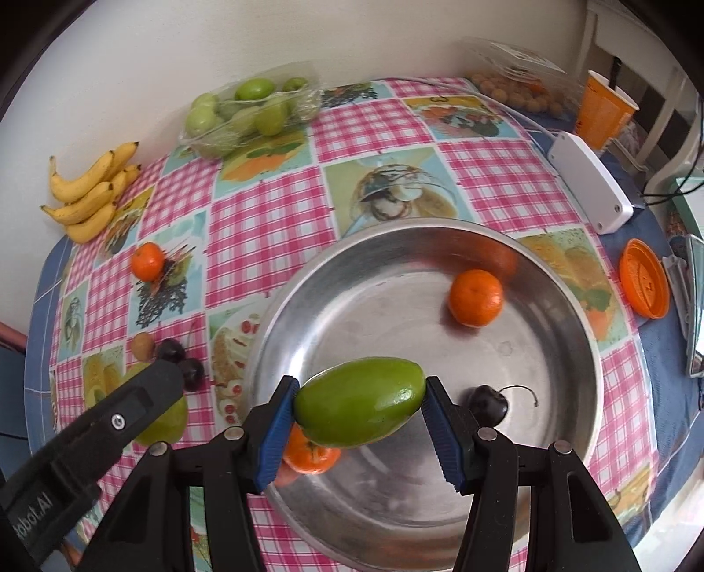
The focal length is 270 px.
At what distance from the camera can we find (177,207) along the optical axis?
256 millimetres

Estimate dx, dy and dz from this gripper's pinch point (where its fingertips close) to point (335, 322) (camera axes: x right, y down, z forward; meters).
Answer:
(-0.016, -0.028, 0.058)

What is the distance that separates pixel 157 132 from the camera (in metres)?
0.282

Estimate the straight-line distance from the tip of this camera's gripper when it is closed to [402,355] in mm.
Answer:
57

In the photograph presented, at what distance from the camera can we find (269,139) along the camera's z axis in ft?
0.905

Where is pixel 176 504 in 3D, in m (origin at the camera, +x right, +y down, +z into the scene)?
(-0.052, 0.056, 0.049)

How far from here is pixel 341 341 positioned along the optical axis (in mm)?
184

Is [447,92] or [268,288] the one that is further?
[447,92]

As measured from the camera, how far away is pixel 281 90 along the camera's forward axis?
275 mm

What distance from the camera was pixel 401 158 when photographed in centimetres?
23.4

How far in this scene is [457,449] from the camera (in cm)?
7.1

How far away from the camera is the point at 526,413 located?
0.497ft

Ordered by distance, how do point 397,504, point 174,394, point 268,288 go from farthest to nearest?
1. point 268,288
2. point 397,504
3. point 174,394

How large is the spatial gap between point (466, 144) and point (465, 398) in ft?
0.819

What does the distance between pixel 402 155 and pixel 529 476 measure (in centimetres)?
27.0

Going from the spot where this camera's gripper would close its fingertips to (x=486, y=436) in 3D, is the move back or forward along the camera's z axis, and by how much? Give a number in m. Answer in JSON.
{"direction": "back", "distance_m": 0.057}

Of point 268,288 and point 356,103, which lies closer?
point 268,288

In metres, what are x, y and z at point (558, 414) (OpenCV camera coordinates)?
(0.142, 0.074, 0.142)

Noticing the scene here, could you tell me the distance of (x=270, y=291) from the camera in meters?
0.205

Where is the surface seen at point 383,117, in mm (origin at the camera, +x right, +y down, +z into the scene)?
(31, -230, 264)

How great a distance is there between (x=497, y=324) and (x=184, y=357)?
0.246m

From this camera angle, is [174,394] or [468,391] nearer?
[174,394]

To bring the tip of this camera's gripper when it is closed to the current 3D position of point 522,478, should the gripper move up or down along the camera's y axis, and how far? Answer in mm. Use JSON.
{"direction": "down", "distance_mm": 17}

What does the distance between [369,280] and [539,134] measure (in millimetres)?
313

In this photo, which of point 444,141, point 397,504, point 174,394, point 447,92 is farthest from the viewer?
point 447,92

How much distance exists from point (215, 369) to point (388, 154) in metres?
0.252

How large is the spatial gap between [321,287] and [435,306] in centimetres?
8.0
